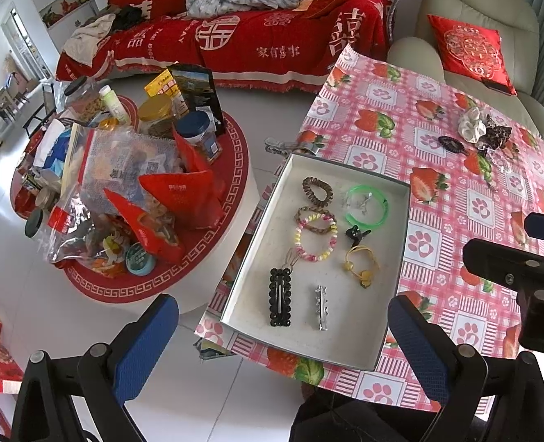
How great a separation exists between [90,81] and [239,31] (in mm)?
774

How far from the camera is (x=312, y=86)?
3.841ft

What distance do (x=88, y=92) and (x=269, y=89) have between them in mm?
933

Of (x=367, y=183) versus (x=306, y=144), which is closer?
(x=367, y=183)

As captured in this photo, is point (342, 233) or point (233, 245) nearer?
point (342, 233)

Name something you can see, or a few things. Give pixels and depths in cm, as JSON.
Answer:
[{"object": "tray", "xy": [362, 349], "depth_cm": 29.5}]

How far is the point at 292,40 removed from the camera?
38.79 inches

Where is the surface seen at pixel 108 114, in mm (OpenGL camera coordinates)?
(-600, 388, -724)

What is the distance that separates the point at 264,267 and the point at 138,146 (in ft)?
1.71

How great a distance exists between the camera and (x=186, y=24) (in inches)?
44.68

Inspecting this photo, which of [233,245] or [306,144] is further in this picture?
[233,245]

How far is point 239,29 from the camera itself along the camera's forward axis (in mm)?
1031

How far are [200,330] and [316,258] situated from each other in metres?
0.19

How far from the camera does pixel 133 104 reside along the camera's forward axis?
82.3cm

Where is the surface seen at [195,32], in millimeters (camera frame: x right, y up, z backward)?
(-454, 1081, -1109)

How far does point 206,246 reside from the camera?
0.61 meters

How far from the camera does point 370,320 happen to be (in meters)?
0.31

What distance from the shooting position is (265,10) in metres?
1.06
